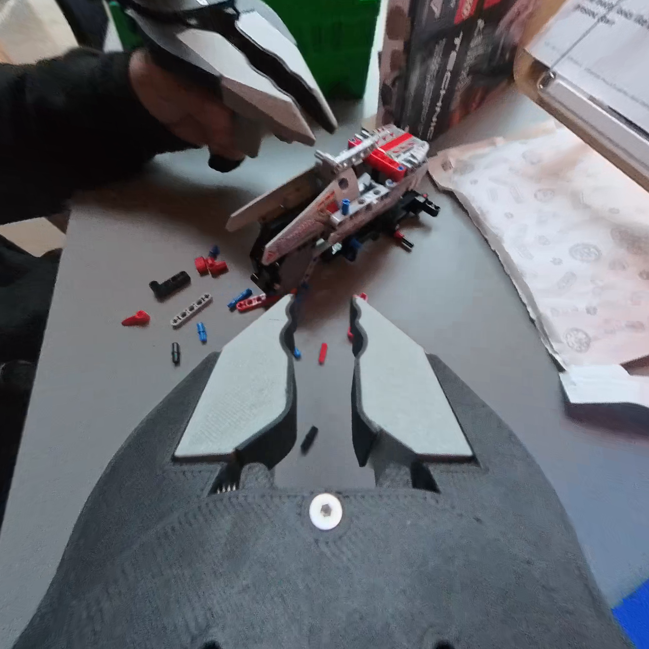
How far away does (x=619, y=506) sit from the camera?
0.164 metres

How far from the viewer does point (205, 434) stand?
2.65 inches

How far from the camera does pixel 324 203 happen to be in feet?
0.595

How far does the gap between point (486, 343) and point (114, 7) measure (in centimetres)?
46.0

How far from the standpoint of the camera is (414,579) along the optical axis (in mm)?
42

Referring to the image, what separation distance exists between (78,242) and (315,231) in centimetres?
25.2

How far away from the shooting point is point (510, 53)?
1.037ft

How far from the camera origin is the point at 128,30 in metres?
0.279

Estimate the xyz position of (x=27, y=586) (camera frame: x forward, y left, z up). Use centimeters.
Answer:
(15.5, 16.9, -14.9)

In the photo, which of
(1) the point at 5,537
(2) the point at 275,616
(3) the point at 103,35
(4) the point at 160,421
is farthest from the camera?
(3) the point at 103,35

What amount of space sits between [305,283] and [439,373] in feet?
0.551

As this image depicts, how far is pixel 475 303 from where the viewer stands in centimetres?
22.9

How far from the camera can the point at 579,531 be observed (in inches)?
6.28

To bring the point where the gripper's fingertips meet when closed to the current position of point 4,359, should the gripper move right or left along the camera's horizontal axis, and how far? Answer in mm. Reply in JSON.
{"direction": "left", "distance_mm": 270}

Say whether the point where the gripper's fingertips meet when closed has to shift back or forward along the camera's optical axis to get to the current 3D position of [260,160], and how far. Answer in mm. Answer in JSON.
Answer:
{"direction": "forward", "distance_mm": 168}

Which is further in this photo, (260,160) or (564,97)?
(260,160)

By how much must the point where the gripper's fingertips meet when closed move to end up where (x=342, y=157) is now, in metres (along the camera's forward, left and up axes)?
(0.024, -0.012, 0.095)

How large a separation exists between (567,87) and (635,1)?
0.060 m

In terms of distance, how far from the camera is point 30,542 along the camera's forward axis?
164 mm

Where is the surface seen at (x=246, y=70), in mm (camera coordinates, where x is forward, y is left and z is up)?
(170, 49, 159)

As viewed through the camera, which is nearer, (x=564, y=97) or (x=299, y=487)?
(x=299, y=487)

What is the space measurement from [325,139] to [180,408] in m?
0.363

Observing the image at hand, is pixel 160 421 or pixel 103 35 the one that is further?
pixel 103 35

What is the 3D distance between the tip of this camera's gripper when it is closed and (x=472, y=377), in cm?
13.2

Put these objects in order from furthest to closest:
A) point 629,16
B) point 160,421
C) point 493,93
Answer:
point 493,93, point 629,16, point 160,421

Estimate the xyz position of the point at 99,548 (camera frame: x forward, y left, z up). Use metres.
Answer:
(0.048, 0.040, -0.040)

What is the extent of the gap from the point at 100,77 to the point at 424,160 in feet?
0.963
